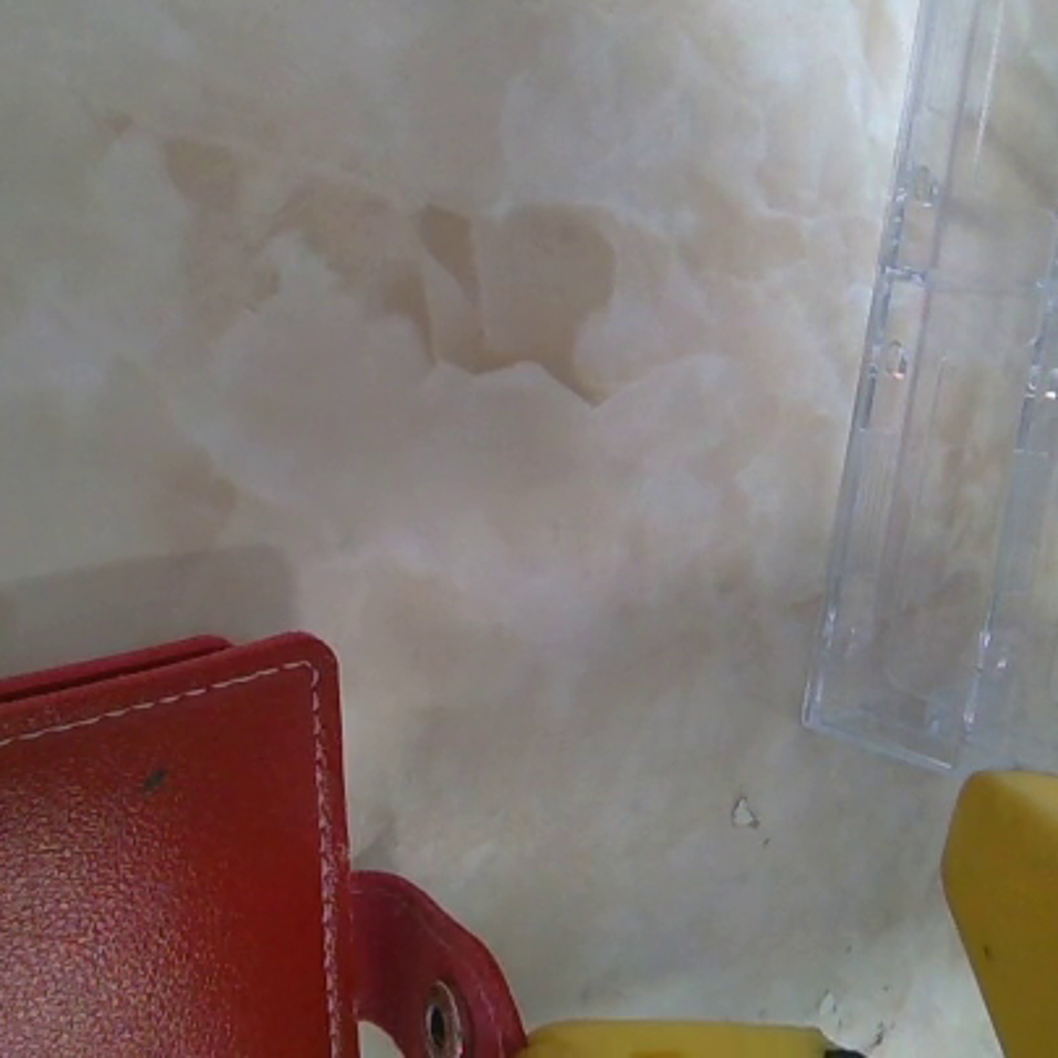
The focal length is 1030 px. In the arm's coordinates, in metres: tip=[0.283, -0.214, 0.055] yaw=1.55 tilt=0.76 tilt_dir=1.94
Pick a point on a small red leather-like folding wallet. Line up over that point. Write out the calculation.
Small red leather-like folding wallet: pixel (152, 894)
Where the gripper would land: (272, 711)
Gap right in the image ~ -0.016 m
Gap up in the image ~ -0.016 m
Image right, in the arm's axes = (cos(yaw), sin(yaw)) = (cos(1.55), sin(1.55)) = (0.021, 1.000)
Image up, in the arm's axes = (-sin(yaw), cos(yaw)) = (-1.000, 0.021)
Move = gap right * image right + gap up * image up = -0.016 * (0.021, 1.000) + (-0.016) * (-1.000, 0.021) = (0.016, -0.016) m
Target = tip + move = (0.283, -0.214) + (0.016, -0.016) = (0.299, -0.230) m
Length of the move = sqrt(0.016**2 + (-0.016)**2) = 0.023 m
Lined up to begin with (within 0.02 m)? 0.023 >= 0.02, so no
